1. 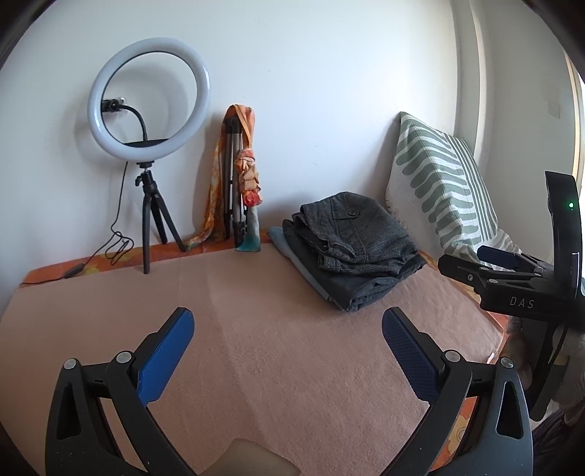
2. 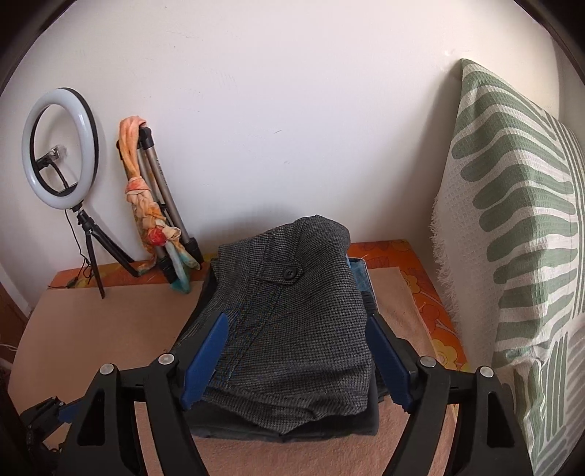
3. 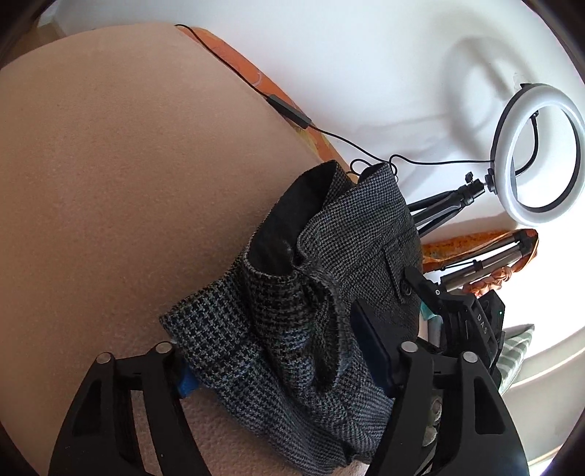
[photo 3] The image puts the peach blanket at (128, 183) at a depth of 10.3 centimeters.
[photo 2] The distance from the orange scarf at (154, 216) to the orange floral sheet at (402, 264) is 45.3 centimeters.
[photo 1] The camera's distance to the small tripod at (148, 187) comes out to 37.4 centimeters.
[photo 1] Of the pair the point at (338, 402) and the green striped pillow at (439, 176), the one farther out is the green striped pillow at (439, 176).
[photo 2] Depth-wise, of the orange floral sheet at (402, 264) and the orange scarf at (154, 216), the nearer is the orange scarf.
